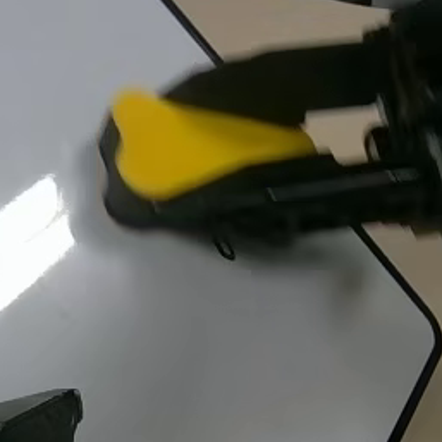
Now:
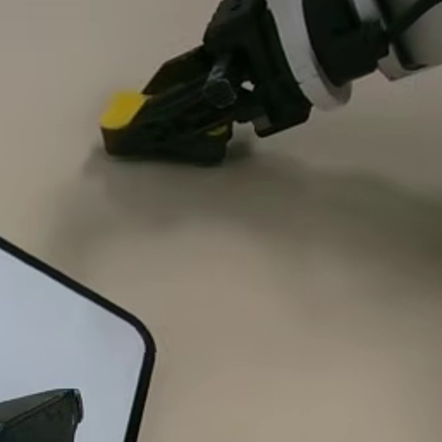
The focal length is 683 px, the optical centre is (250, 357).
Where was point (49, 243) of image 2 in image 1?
hidden
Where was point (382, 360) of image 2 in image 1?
out of view
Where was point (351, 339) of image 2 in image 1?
out of view
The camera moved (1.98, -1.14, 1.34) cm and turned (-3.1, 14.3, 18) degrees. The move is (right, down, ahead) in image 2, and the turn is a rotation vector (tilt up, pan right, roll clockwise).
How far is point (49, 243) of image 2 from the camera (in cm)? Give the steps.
Match in image 1: hidden, so can't triangulate
Depth: about 31.7 cm
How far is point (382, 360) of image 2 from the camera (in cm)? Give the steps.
Match in image 1: out of view, so can't triangulate
Depth: about 26.4 cm
